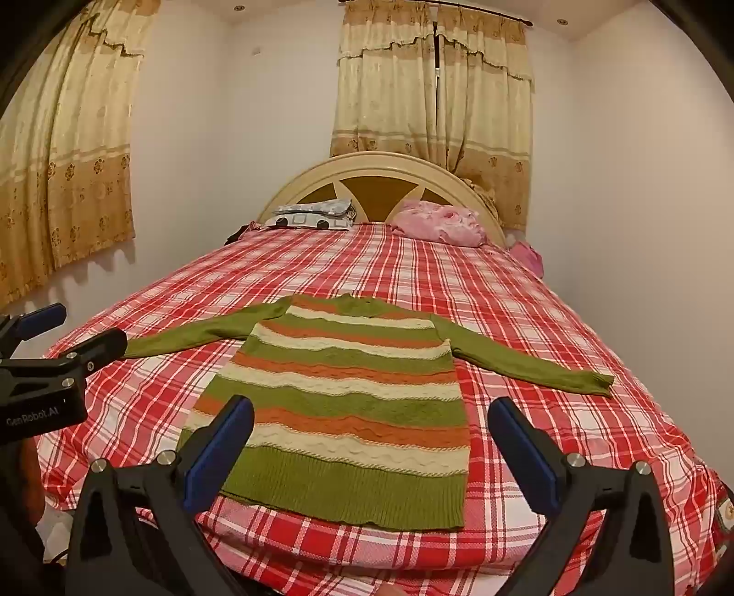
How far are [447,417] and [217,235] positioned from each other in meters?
2.508

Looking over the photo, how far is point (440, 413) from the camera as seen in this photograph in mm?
374

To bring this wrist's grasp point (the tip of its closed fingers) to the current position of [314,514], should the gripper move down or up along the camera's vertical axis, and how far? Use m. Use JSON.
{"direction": "down", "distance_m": 0.185}

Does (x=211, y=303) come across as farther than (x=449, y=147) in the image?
No

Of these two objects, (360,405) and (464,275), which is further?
(464,275)

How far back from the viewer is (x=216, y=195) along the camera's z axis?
205.5 centimetres

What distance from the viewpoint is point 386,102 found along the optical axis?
1612 millimetres

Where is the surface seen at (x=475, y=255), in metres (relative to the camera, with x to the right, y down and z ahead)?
(0.541, -0.302, 1.343)

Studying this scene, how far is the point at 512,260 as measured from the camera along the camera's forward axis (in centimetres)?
138.7

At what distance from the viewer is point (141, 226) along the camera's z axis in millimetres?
1350

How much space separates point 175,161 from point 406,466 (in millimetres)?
2323

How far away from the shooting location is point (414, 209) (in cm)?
171.7

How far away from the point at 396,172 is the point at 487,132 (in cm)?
77.1

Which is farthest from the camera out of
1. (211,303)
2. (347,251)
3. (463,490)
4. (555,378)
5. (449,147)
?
(449,147)

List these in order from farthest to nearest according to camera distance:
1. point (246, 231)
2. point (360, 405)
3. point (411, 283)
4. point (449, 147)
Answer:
point (246, 231)
point (449, 147)
point (411, 283)
point (360, 405)

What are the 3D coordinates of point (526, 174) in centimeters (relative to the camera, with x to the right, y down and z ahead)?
(117.8, -105.3, 168.0)

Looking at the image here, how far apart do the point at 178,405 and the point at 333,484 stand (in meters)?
0.284

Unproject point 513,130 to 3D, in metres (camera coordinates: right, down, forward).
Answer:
(1.065, -1.363, 1.554)

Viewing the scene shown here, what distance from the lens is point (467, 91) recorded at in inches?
58.12

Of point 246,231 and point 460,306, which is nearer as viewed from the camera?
point 460,306

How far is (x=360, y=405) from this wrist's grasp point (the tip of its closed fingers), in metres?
0.271

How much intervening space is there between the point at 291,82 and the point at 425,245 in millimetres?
1752

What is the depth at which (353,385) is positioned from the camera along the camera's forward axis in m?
0.419

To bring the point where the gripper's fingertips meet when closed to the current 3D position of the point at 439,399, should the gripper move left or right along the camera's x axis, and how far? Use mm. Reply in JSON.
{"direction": "right", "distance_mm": 103}

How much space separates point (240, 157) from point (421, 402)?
94.08 inches

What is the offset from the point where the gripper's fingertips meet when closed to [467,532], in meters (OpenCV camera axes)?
(0.104, 0.198, 0.093)

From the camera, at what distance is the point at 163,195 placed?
4.870ft
